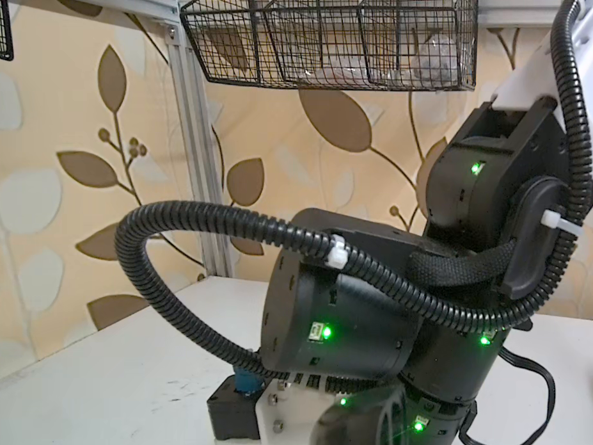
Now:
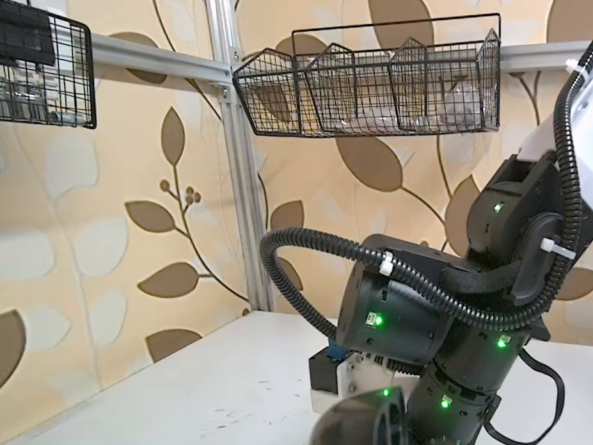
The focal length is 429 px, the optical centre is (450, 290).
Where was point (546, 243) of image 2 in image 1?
moved
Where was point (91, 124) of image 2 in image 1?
[7, 55]
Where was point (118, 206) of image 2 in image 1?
[48, 155]
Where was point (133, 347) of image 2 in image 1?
[72, 314]
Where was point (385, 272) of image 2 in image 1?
moved
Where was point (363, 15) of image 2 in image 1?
out of view
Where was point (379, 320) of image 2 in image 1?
moved
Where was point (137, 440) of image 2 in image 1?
[79, 415]
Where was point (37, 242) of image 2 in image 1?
out of view
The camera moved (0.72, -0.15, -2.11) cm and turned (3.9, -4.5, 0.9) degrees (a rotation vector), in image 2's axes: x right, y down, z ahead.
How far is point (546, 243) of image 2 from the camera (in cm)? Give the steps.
Match in image 1: it moved, so can't triangulate
Estimated depth ~ 24.6 cm
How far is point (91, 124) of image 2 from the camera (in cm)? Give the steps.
Match in image 1: (7, 55)
Lens distortion: small, but non-square pixels can throw off triangulation
Estimated depth ~ 42.3 cm
